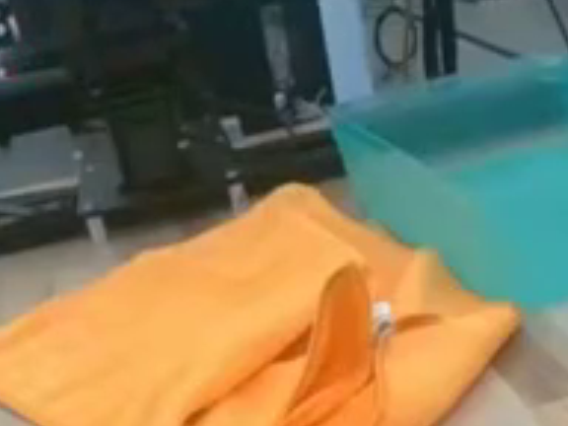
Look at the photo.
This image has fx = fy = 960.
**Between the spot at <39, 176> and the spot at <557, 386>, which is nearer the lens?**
spot at <557, 386>

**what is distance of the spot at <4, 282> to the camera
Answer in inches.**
26.6

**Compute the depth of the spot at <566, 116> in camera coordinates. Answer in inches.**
28.7

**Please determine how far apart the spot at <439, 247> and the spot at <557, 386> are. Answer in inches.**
5.9

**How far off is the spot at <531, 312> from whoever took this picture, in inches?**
19.0

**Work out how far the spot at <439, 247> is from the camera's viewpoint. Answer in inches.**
21.5

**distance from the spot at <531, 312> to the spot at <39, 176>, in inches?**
22.8

